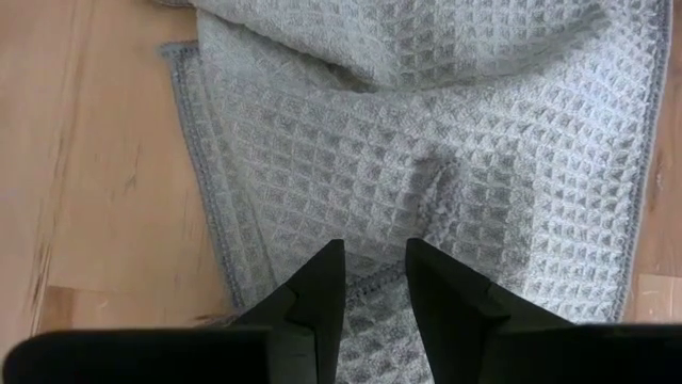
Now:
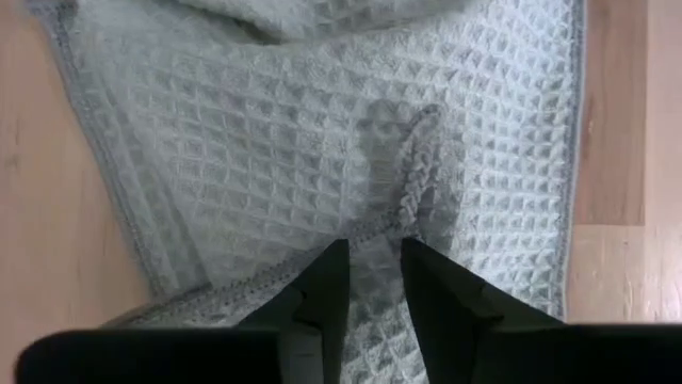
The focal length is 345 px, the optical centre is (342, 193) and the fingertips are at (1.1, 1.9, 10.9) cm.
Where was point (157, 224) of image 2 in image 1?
[243, 242]
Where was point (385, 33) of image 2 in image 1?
[471, 89]
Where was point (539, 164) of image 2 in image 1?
[604, 217]
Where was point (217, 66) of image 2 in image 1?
[321, 109]
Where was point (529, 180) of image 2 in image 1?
[593, 232]
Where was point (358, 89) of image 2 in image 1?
[442, 136]
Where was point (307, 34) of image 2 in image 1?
[392, 81]
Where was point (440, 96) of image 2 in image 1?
[512, 146]
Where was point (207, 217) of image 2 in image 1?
[284, 240]
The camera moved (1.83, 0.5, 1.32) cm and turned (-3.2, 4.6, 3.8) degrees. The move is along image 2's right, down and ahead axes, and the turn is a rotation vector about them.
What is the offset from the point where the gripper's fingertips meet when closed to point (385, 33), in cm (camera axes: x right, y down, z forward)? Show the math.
Match in image 1: (471, 89)
Lens distortion: small
With the camera's turn undone = (471, 89) rotated by (3.2, -4.6, -3.8) degrees = (435, 63)
Shift in x = 435 - 385 = 50 px
Pixels from centre = 435 - 342 = 93 px
Depth = (focal length * move right - pixels from centre * move ahead) / shift = (345 * 1.83 - 93 * 1.32) / 50 = (631.35 - 122.76) / 50 = 508.59 / 50 = 10.2 cm
Right of the camera = (x - centre x) * depth / focal length = (385 - 342) * 10.2 / 345 = 1.3 cm
Down from the camera = (y - centre y) * depth / focal length = (33 - 193) * 10.2 / 345 = -4.7 cm
From the fingertips = (right, down, depth) - fingertips = (1.3, -4.7, 10.2) - (1.1, 1.9, 10.9) = (0.2, -6.6, -0.7) cm
If I closed now, would that point be between the fingertips? no
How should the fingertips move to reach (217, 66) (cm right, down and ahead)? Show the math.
Match in image 1: (321, 109)
Lens distortion: small
With the camera's turn undone = (321, 109) rotated by (3.2, -4.6, -3.8) degrees = (286, 90)
Shift in x = 286 - 217 = 69 px
Pixels from centre = 286 - 342 = -56 px
Depth = (focal length * move right - pixels from centre * move ahead) / shift = (345 * 1.83 - (-56) * 1.32) / 69 = (631.35 - (-73.92)) / 69 = 705.27 / 69 = 10.2 cm
Right of the camera = (x - centre x) * depth / focal length = (217 - 342) * 10.2 / 345 = -3.7 cm
Down from the camera = (y - centre y) * depth / focal length = (66 - 193) * 10.2 / 345 = -3.8 cm
From the fingertips = (right, down, depth) - fingertips = (-3.7, -3.8, 10.2) - (1.1, 1.9, 10.9) = (-4.8, -5.7, -0.7) cm
If I closed now, would that point be between the fingertips? no
